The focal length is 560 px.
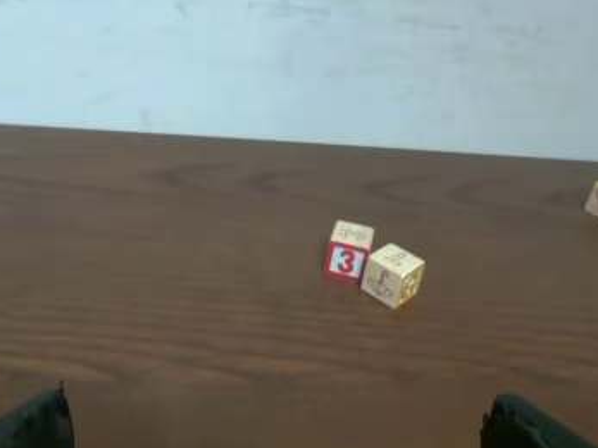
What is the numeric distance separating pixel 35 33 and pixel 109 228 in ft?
0.768

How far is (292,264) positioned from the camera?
42.5cm

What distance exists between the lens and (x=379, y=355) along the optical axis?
1.156 feet

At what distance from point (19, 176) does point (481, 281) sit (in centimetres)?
40.2

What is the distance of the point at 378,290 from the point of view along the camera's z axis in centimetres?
39.7

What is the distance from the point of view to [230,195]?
0.505 metres

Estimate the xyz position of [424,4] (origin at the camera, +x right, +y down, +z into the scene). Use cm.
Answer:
(12.5, -21.9, 56.0)

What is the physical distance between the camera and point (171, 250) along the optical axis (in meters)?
0.421

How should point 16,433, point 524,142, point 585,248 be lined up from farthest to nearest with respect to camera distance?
point 524,142 > point 585,248 > point 16,433

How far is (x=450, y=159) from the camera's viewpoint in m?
0.634

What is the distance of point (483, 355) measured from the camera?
364mm

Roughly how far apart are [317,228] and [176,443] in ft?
0.767

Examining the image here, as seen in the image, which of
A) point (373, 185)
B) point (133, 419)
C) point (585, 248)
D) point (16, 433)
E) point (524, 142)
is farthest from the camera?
point (524, 142)

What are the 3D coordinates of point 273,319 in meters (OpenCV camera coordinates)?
(-0.017, 0.063, 0.370)

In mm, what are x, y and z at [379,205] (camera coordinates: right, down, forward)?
(74, -17, 519)

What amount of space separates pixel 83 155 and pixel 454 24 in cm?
39.4

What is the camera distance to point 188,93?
0.577 meters

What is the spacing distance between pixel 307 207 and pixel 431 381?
21.0cm

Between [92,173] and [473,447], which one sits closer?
[473,447]

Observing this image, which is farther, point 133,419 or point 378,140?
point 378,140

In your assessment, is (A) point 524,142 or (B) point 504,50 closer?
(B) point 504,50

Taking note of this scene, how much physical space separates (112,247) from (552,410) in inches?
12.39

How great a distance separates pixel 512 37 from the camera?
587mm
